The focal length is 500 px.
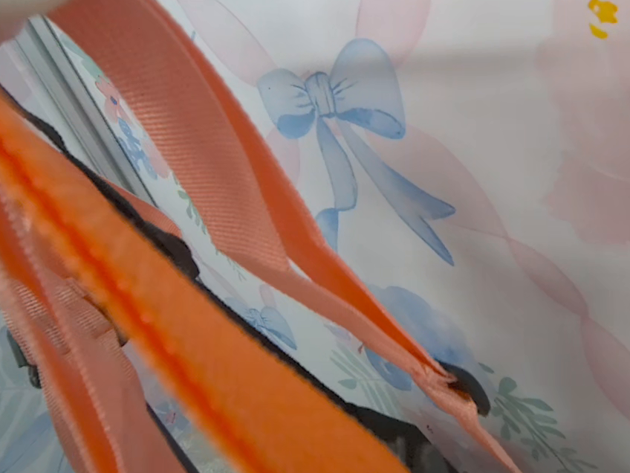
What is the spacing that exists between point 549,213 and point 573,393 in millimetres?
137

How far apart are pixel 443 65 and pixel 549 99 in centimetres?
6.2

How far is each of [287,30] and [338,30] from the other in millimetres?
47

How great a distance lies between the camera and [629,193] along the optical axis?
0.215 m

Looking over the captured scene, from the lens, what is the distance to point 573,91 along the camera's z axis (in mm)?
209

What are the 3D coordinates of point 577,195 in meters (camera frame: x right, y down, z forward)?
(0.137, -0.019, 0.238)

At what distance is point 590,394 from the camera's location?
30.8cm

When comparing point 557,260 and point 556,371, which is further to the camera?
point 556,371

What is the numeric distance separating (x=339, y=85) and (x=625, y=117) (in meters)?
0.183

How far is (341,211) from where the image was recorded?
1.335 ft

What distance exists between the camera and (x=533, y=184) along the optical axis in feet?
0.839

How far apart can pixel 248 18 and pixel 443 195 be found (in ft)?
0.590

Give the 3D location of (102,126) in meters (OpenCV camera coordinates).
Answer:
(-0.240, -0.124, 0.646)

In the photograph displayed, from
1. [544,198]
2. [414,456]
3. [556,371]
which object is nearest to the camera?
[414,456]

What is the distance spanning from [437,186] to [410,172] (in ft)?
0.071

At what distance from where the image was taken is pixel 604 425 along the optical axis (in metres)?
0.314

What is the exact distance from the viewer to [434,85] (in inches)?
10.62

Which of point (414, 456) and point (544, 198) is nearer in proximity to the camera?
point (414, 456)

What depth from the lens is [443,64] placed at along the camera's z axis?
0.843 feet

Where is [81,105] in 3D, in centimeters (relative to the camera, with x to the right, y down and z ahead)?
(-25.9, -14.4, 63.5)

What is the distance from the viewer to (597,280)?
0.257 m

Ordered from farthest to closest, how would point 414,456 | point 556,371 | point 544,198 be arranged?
point 556,371, point 544,198, point 414,456
